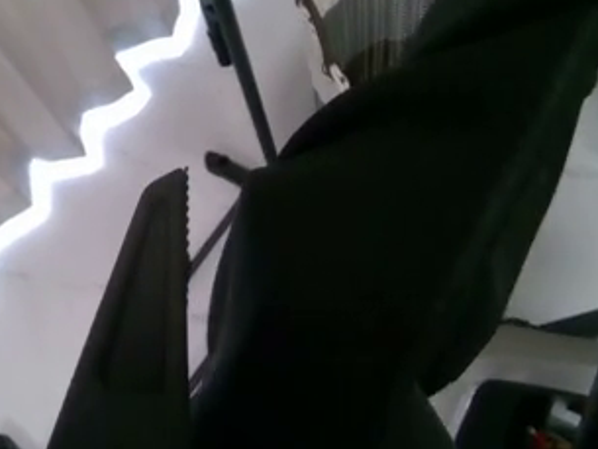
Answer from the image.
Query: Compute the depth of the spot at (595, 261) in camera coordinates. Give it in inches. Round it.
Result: 46 inches
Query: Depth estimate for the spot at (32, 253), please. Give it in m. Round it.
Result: 1.25 metres
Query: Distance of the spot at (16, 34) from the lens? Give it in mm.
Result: 1043 millimetres
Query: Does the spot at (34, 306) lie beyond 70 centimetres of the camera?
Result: yes
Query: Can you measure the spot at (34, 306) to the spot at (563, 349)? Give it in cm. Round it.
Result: 91 centimetres
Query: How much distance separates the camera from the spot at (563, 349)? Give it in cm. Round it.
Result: 86 centimetres
